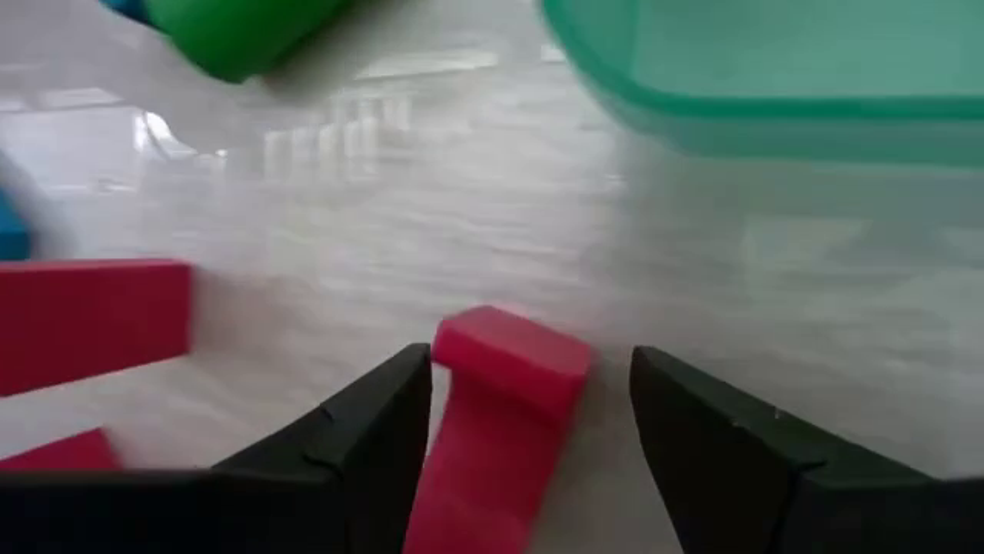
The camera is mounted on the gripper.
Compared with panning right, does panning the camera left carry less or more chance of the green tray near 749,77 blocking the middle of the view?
less
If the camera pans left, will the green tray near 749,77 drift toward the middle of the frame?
no
